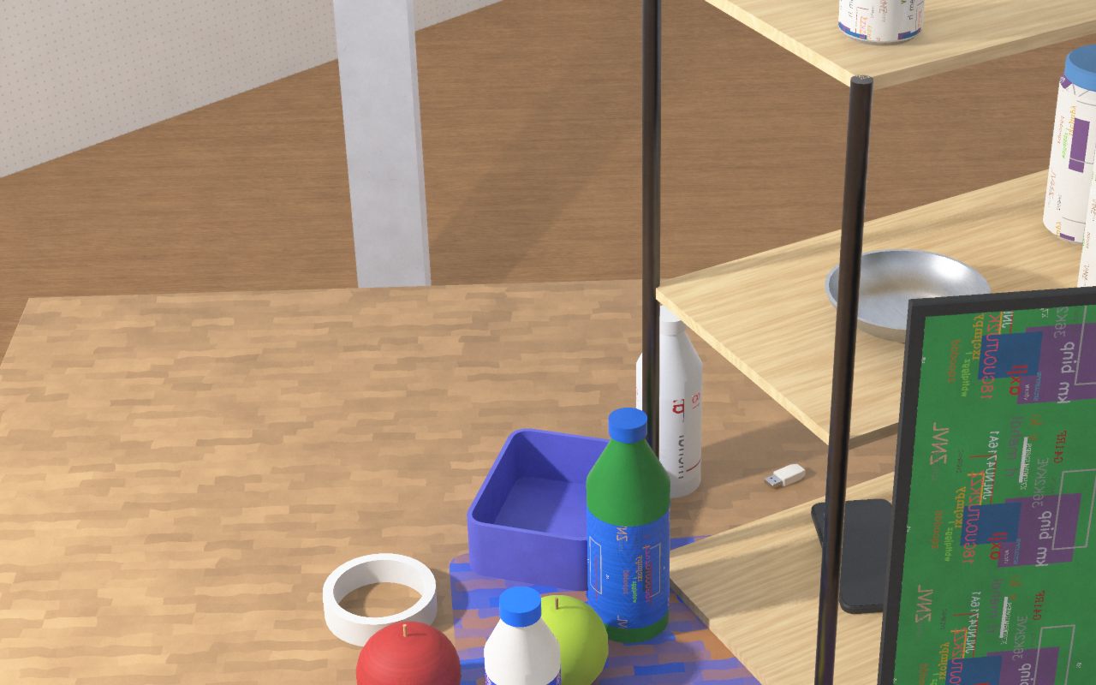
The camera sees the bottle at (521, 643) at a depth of 1.38 meters.
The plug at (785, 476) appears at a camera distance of 1.75 meters.
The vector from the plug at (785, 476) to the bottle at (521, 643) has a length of 0.44 meters.
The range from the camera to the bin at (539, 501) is 1.73 meters.
